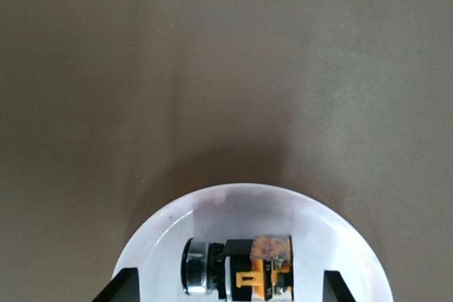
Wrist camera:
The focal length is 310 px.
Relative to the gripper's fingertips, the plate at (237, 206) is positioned 0.0 cm to the right, 2.8 cm up and 4.0 cm forward.
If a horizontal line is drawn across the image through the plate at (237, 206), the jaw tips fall below it.
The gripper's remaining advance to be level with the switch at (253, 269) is 1.8 cm.
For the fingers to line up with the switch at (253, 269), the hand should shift 1.0 cm to the right.
